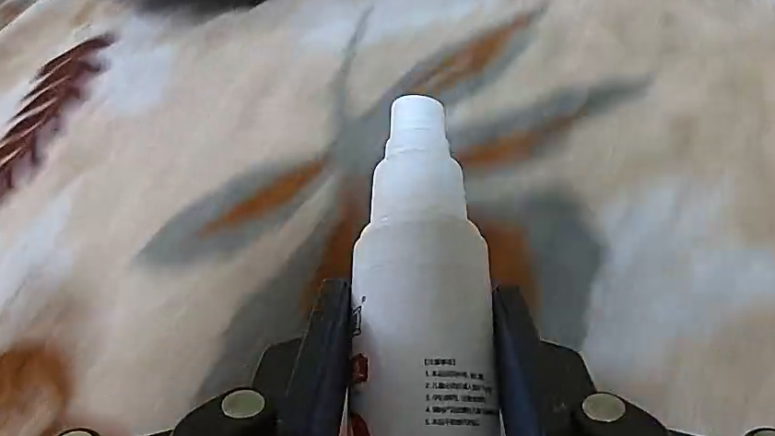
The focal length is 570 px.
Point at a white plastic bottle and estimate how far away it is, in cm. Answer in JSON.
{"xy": [420, 341], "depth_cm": 10.2}
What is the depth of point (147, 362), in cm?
16.4
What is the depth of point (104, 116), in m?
0.234
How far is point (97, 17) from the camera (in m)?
0.278
